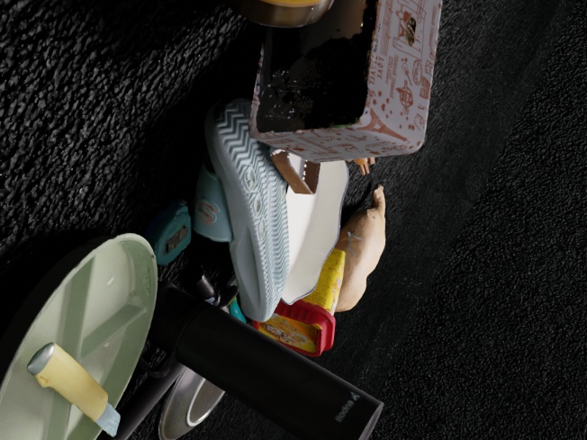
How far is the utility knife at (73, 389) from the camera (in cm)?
64.8
